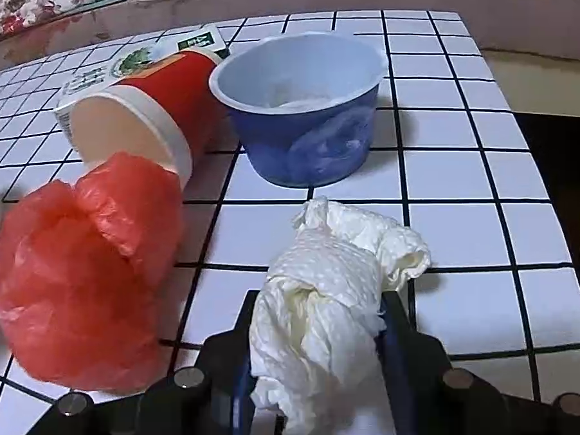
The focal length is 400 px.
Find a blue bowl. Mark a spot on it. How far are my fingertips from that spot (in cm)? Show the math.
Where the fingertips would meet: at (321, 312), depth ≈ 12.9 cm
Blue bowl: at (303, 118), depth ≈ 15.8 cm
Ahead = object depth - fingertip depth = 15.8 - 12.9 = 2.9 cm
Right of the fingertips ≈ -0.7 cm
Down from the fingertips ≈ -7.1 cm
Straight-line distance = √(ahead² + right² + down²) = √(2.9² + (-0.7)² + (-7.1)²) = 7.7 cm
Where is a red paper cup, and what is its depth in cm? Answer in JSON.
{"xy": [161, 118], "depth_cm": 16.2}
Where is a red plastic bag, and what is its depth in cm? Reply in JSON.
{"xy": [90, 273], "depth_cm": 11.2}
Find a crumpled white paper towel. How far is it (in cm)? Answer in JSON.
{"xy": [334, 305], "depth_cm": 10.2}
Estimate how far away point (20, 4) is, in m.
0.41
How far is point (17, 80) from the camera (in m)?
0.37
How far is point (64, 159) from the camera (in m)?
0.24
